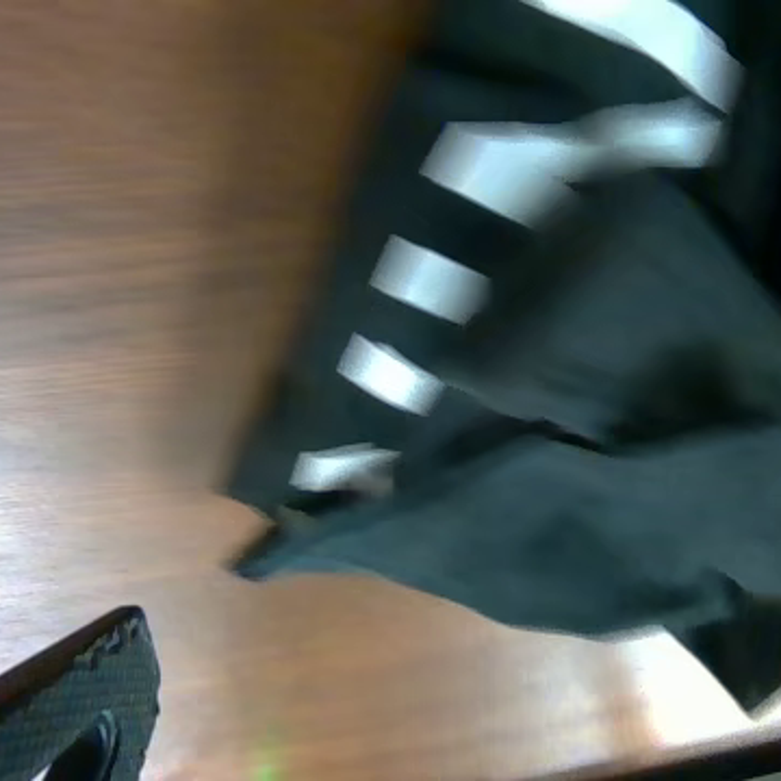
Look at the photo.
| distance, fingertips to the fabric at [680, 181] | 0.179 m. |
